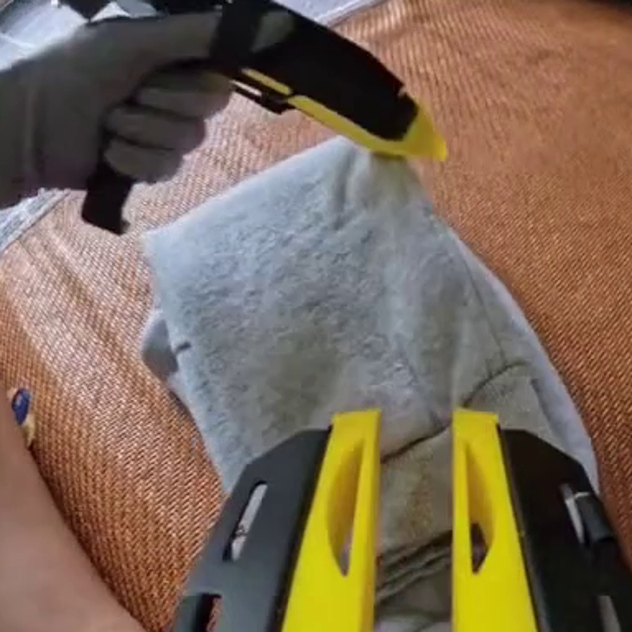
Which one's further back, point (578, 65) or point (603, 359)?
point (578, 65)
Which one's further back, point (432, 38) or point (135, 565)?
point (432, 38)
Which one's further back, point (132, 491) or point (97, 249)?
point (97, 249)
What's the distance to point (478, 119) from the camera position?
41.5 cm
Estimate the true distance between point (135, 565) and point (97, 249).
28.7 cm
